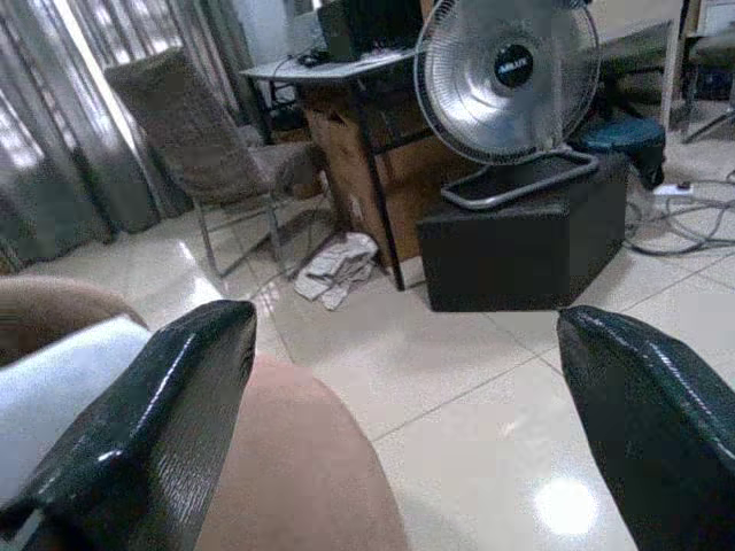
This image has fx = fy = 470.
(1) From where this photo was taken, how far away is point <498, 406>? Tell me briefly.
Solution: Roughly 40.3 inches.
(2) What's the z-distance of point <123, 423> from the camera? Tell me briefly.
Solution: Estimated at 2.4 inches.
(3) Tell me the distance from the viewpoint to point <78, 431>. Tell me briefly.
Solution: Roughly 2.4 inches.
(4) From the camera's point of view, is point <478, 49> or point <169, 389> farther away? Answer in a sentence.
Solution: Point <478, 49> lies farther out.
